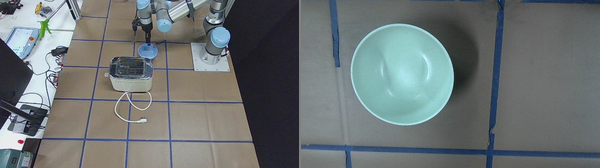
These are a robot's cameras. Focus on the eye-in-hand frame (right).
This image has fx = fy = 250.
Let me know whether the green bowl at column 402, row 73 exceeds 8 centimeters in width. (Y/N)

Y.

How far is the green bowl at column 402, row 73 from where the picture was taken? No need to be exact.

38 centimeters or so.

